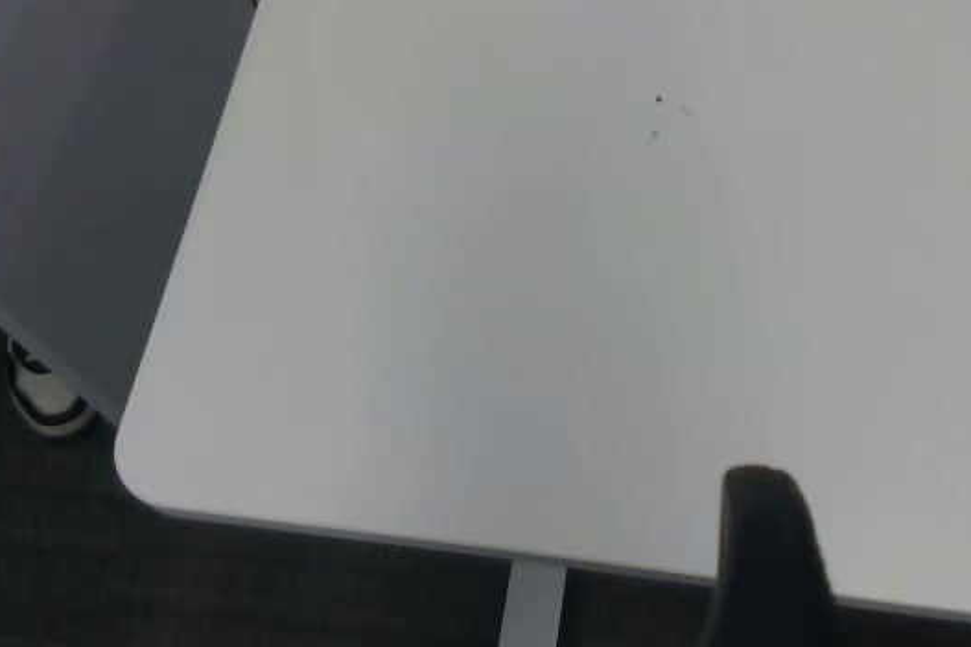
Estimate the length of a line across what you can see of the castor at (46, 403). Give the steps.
Physical size ≈ 12.2 cm
Endpoints: (7, 369), (78, 431)
Size in the image = √((78 - 7)² + (431 - 369)²) = 94 px
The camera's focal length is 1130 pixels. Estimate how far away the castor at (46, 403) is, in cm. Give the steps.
Depth = focal length × physical size / size in the image = 1130 × 12.2 / 94 = 146.7 cm
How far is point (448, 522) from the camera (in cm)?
47.4
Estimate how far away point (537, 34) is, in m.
0.590
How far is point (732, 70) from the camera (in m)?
0.575
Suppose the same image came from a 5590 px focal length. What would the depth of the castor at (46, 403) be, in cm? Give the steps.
Depth = focal length × physical size / size in the image = 5590 × 12.2 / 94 = 725.5 cm
